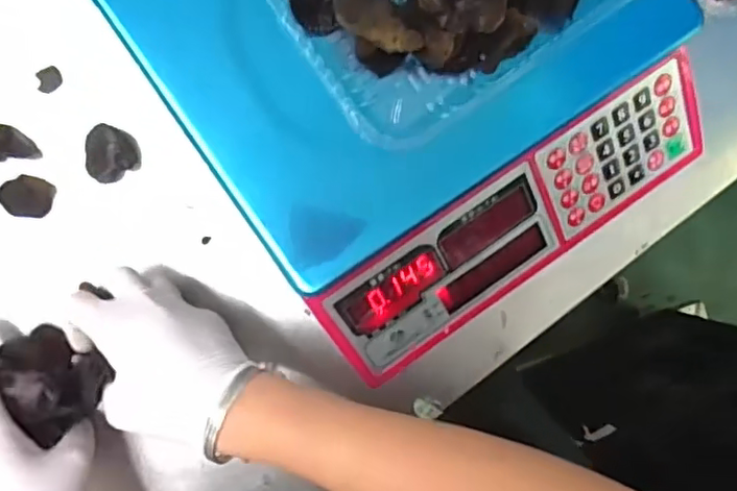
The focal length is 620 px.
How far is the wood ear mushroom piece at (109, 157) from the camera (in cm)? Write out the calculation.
Opposite edges: (109, 124), (109, 184)
Physical span ≈ 4.1 cm
Apparent span = 184 - 124 = 60 px
Distance = focal length × physical span / apparent span = 620 × 4.1 / 60 = 42.4 cm
